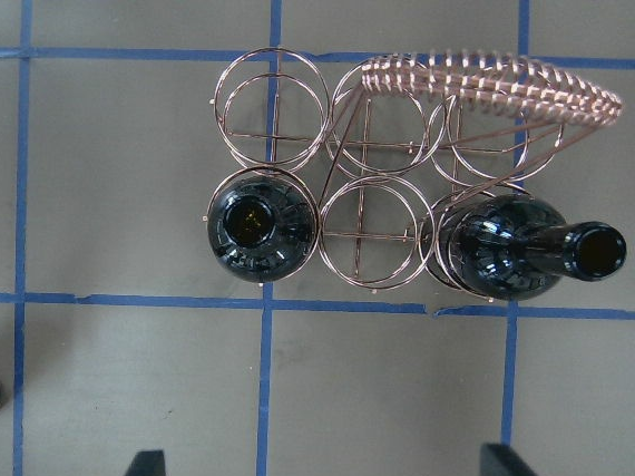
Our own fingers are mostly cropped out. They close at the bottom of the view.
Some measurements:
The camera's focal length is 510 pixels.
Is the gripper to the left of the basket at (479, 83) in the image?
[1] No [2] Yes
[2]

Self-check: in my camera frame, up or down to aim at the basket at (479, 83)?
[1] up [2] down
[1]

